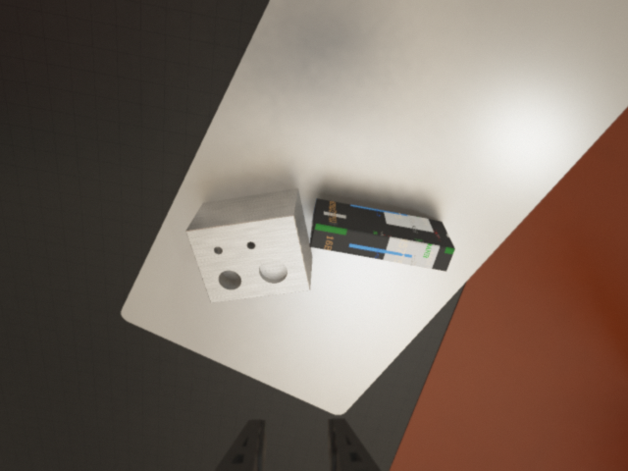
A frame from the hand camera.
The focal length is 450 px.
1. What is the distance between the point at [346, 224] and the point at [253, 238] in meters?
0.06
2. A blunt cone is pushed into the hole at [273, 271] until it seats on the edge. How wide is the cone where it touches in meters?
0.02
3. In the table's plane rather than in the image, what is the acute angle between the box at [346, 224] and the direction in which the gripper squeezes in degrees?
10
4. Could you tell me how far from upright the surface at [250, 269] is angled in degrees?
90
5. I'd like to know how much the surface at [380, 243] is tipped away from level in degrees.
0
